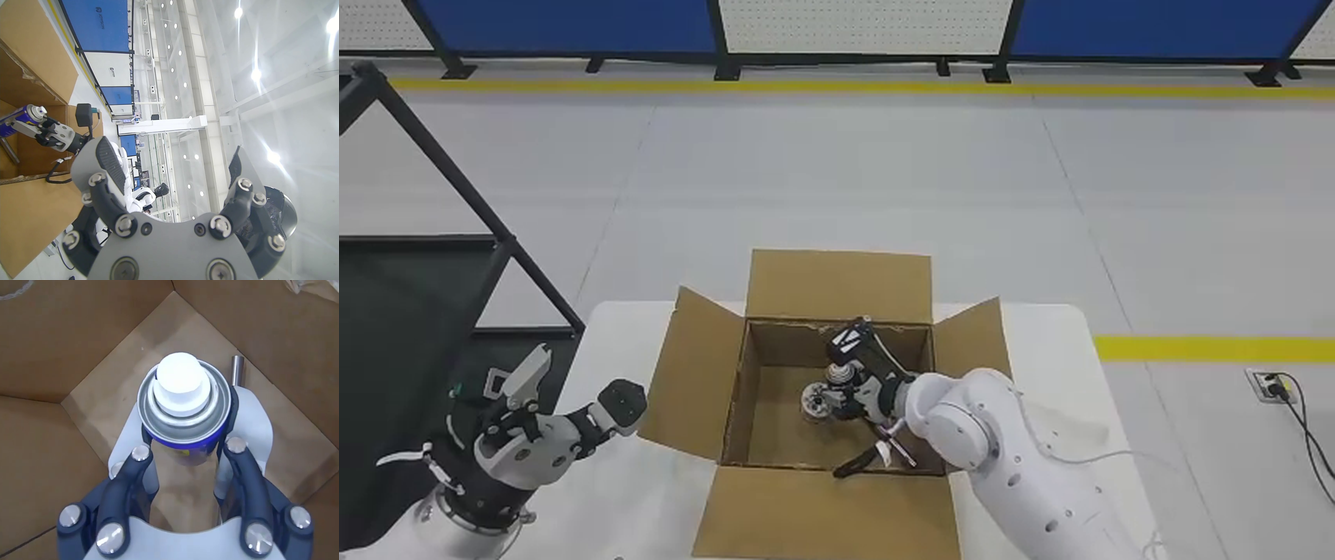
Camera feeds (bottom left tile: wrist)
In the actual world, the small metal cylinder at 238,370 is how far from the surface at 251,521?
17.5cm.
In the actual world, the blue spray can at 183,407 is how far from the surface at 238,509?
4.2cm.
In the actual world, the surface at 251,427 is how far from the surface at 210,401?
2.4cm.
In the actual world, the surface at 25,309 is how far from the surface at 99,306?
6.2cm.
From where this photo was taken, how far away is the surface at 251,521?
6.2cm.
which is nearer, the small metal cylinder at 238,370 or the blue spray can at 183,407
The blue spray can.
